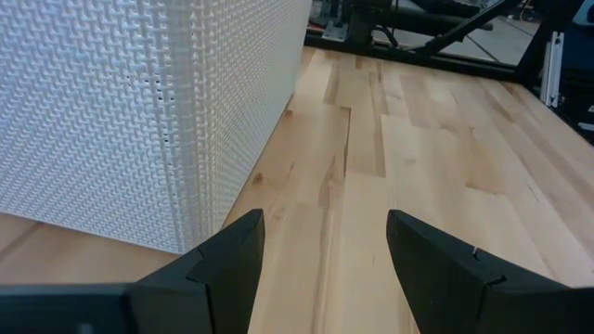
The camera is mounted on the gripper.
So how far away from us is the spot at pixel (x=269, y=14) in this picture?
0.227 m
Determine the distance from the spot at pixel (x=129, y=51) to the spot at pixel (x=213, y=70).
0.038 m
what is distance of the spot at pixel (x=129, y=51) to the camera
0.125 m
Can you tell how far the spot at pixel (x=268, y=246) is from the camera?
0.241 m
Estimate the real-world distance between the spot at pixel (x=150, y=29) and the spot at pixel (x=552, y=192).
0.404 m
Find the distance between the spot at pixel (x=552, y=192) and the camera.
0.327 m
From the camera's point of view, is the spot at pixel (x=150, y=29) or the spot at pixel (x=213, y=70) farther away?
the spot at pixel (x=213, y=70)
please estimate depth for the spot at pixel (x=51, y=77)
0.137 m
